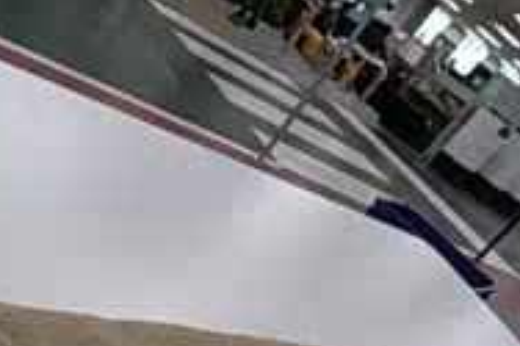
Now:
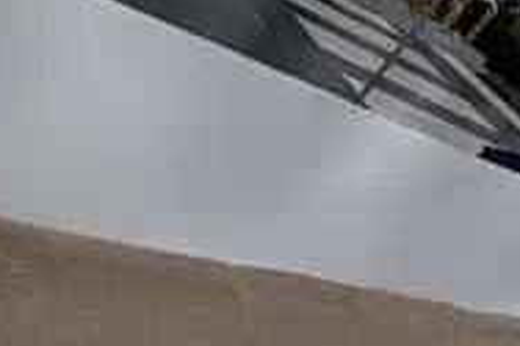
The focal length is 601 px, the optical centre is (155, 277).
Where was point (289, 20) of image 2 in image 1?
[201, 77]
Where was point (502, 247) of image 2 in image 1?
[372, 295]
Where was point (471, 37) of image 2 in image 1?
[366, 96]
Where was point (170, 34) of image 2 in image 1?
[70, 100]
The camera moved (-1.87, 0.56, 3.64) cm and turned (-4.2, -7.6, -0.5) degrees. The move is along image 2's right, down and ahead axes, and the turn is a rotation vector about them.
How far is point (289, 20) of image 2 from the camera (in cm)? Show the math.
Match in image 1: (201, 77)
Lens distortion: small
With the camera's turn undone = (201, 77) rotated by (4.2, 7.6, 0.5) degrees = (287, 23)
Parallax in y = 23 - 20 = 3 px, too small to triangulate
Estimated depth ~ 450.4 cm
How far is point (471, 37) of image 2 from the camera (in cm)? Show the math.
Match in image 1: (366, 96)
Lens distortion: small
With the camera's turn undone = (366, 96) rotated by (4.2, 7.6, 0.5) degrees = (470, 37)
Parallax in x = 470 - 471 = -1 px, too small to triangulate
Estimated depth ~ 728.5 cm
